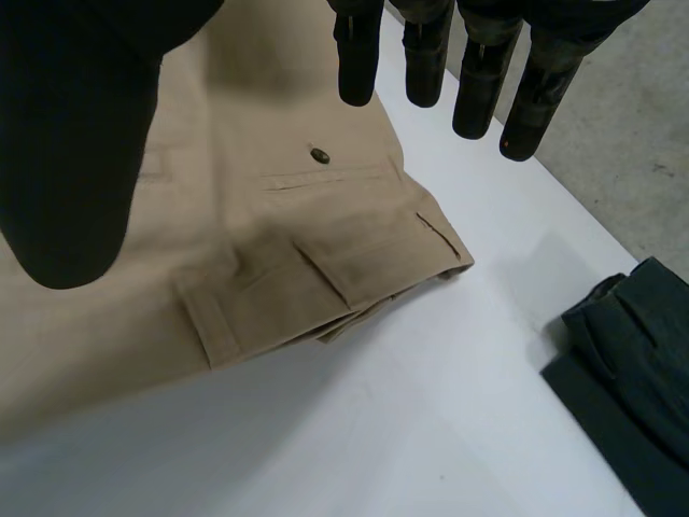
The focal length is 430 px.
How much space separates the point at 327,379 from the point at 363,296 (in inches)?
2.29

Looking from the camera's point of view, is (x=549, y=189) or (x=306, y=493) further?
(x=549, y=189)

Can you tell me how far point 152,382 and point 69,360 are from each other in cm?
3.4

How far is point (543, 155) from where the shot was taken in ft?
2.21

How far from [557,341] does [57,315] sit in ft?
1.22

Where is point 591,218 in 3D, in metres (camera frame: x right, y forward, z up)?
(0.388, 0.652, 0.057)

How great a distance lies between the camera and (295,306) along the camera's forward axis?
24.1cm

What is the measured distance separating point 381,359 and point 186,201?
0.490 ft

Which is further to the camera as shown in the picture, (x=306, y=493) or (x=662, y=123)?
(x=662, y=123)

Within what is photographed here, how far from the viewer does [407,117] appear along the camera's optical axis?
1.612 ft

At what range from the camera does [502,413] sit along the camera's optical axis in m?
0.29

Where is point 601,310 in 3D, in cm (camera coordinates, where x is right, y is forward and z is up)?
(19.8, 32.0, -4.2)

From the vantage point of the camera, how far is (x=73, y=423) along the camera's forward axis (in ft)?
0.54

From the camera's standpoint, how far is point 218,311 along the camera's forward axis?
8.62 inches

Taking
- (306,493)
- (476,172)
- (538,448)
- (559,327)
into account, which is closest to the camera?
(306,493)

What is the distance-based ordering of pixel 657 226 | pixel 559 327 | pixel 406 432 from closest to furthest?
pixel 406 432
pixel 559 327
pixel 657 226

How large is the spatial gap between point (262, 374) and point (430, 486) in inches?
4.31

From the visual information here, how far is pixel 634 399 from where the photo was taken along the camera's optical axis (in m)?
0.30

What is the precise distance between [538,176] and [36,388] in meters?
0.65

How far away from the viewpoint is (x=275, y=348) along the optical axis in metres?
0.23

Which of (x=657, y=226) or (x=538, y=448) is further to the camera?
(x=657, y=226)

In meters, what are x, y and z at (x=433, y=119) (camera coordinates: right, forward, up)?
(0.116, 0.531, 0.171)

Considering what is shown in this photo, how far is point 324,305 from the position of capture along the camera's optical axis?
0.25 meters
